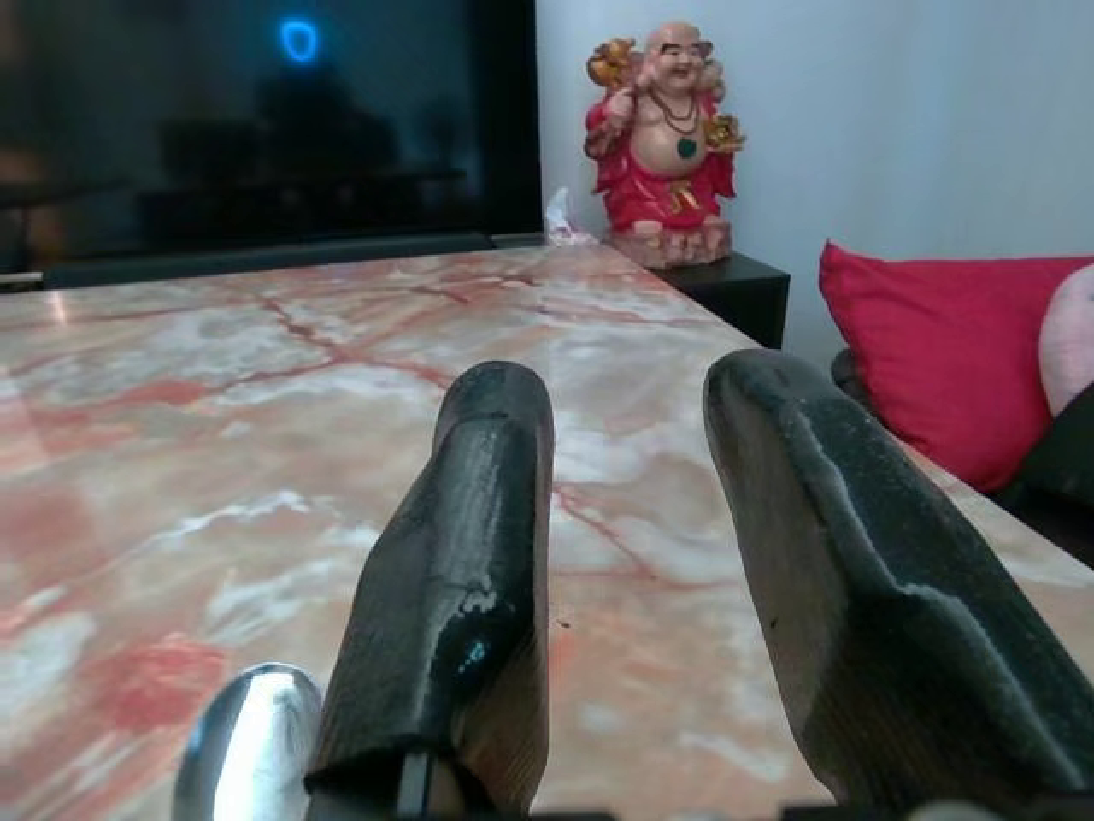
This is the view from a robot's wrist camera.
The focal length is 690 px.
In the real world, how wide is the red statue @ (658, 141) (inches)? 11.3 in.
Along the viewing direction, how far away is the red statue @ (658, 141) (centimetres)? 134.0 cm.
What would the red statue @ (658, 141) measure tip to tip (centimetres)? 41.2 cm.
